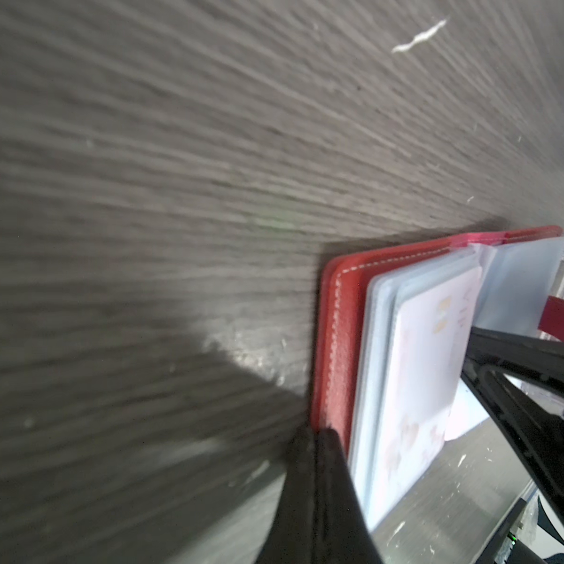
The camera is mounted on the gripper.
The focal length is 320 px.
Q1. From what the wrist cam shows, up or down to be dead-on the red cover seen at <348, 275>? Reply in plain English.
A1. Up, in the image.

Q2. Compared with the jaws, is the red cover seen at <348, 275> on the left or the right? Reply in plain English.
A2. Right!

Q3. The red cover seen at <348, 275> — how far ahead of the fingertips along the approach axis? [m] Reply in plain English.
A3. Roughly 0.009 m.

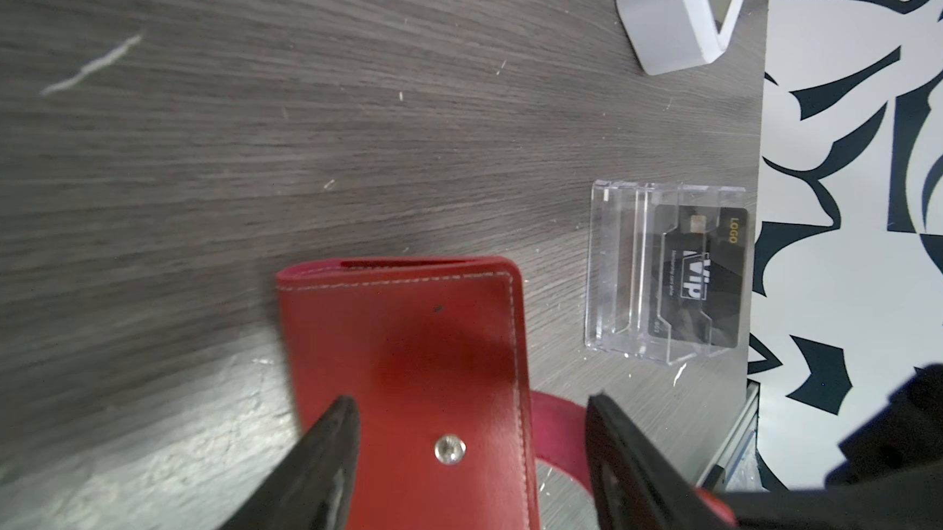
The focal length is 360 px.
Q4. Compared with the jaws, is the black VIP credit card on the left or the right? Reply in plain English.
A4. Right!

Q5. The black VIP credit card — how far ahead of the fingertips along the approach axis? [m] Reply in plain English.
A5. Roughly 0.131 m.

